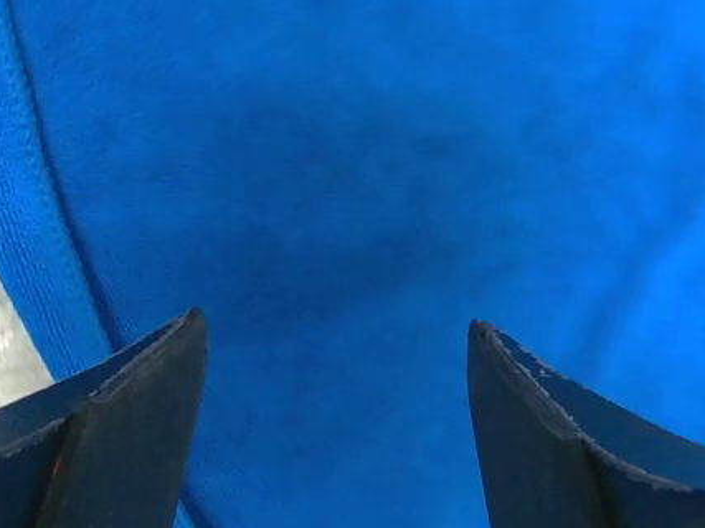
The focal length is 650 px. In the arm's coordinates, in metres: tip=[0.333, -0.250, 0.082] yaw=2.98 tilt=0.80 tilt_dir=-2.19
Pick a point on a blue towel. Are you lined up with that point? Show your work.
Blue towel: at (354, 106)
Spot straight below the gripper: (259, 275)
Error right in the picture: about 0.031 m
Error up in the picture: about 0.054 m
Picture right, in the arm's axes = (cos(yaw), sin(yaw)) = (cos(2.98), sin(2.98)) = (-0.987, 0.161)
Picture up, in the arm's axes = (-sin(yaw), cos(yaw)) = (-0.161, -0.987)
Move = error right * picture right + error up * picture up = 0.031 * (-0.987, 0.161) + 0.054 * (-0.161, -0.987) = (-0.039, -0.048) m
Target = tip + move = (0.333, -0.250) + (-0.039, -0.048) = (0.294, -0.298) m
Length of the move = sqrt((-0.039)^2 + (-0.048)^2) = 0.062 m
Lined up (within 0.02 m)? 0.062 >= 0.02, so no
